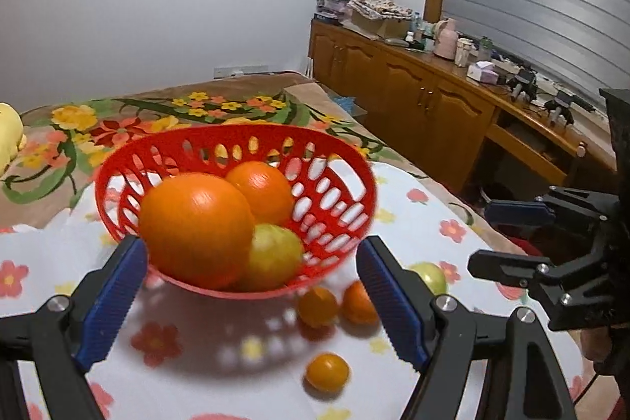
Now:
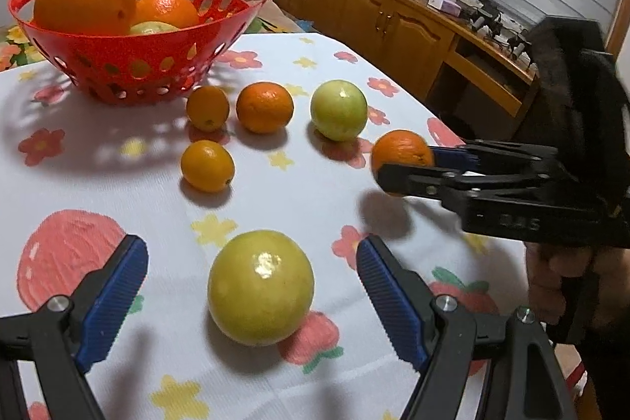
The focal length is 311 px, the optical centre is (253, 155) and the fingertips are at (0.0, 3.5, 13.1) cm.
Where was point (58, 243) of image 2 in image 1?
out of view
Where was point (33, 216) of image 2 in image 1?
[173, 419]
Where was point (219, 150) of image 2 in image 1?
[337, 360]
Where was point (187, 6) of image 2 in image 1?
[280, 181]
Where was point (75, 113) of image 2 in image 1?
[182, 303]
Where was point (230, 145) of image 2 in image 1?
[337, 339]
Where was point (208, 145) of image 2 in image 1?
[329, 357]
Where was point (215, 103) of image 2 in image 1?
[328, 308]
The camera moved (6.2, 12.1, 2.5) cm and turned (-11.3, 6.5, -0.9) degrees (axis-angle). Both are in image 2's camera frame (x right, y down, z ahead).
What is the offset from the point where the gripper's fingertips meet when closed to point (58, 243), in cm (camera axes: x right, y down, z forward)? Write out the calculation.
Same point in image 1: out of view, so can't triangulate
Depth by eye ≈ 15.4 cm
Right of the camera ≈ -11.8 cm
Down from the camera ≈ 5.3 cm
Offset = (right, down, depth) − fingertips = (-11.8, 5.3, 15.4) − (0.0, 3.5, 13.1) = (-11.8, 1.8, 2.3) cm
If I closed now, would that point be between the fingertips? no
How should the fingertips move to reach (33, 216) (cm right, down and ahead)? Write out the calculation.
Same point in image 1: (173, 419)
Lens distortion: too large to triangulate
Depth by eye ≈ 16.3 cm
Right of the camera ≈ -14.4 cm
Down from the camera ≈ 4.0 cm
Offset = (right, down, depth) − fingertips = (-14.4, 4.0, 16.3) − (0.0, 3.5, 13.1) = (-14.4, 0.5, 3.2) cm
If I closed now, would that point be between the fingertips? no
